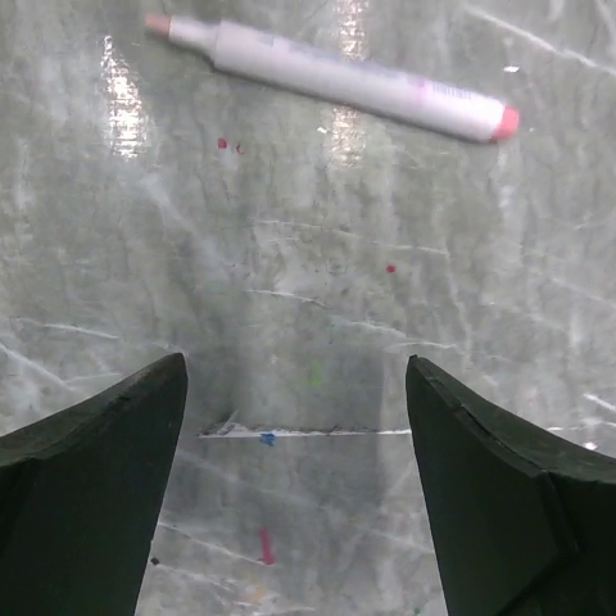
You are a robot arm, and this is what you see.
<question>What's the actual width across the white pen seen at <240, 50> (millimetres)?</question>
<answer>about 13 millimetres</answer>
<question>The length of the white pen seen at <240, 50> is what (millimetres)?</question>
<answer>about 118 millimetres</answer>
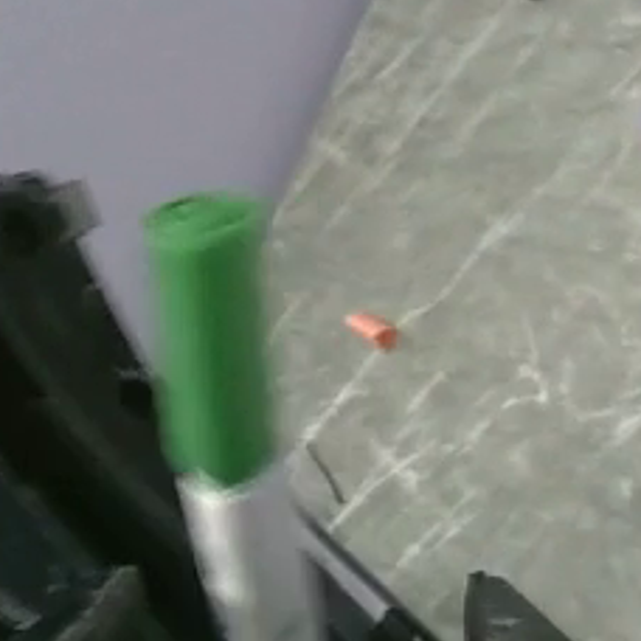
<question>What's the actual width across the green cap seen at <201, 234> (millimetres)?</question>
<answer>about 11 millimetres</answer>
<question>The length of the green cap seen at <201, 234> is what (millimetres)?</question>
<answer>about 32 millimetres</answer>
